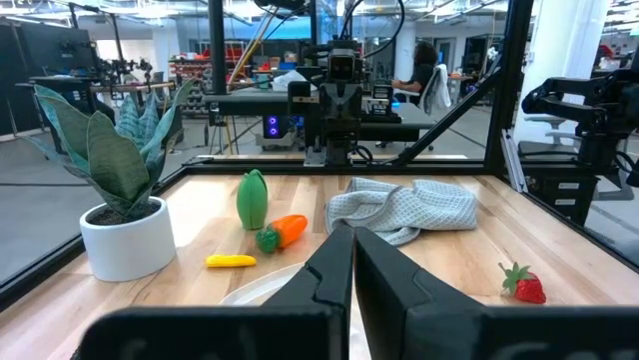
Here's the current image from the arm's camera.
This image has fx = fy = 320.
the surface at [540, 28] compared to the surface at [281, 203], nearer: surface at [281, 203]
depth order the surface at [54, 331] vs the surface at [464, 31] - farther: surface at [464, 31]
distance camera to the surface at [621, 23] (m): 3.463
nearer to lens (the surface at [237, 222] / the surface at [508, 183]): surface at [237, 222]
